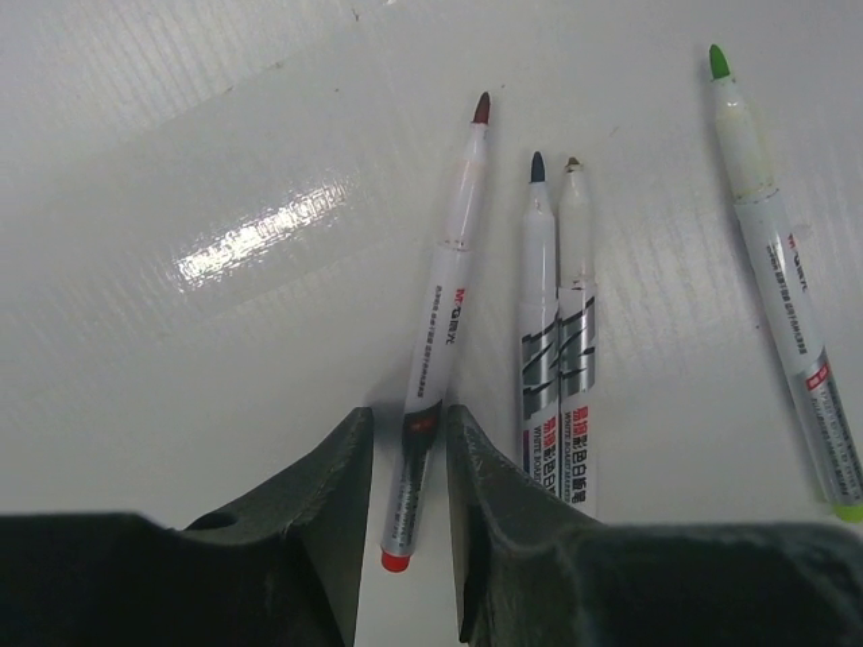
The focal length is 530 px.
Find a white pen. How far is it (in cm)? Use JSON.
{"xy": [451, 262], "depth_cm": 13.4}
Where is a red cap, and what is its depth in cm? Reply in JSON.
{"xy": [394, 562], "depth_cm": 16.0}
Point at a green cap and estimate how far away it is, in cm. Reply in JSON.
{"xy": [720, 70], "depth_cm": 11.6}
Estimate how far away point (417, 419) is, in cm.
14.3
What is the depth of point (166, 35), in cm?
12.0
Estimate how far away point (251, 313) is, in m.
0.141
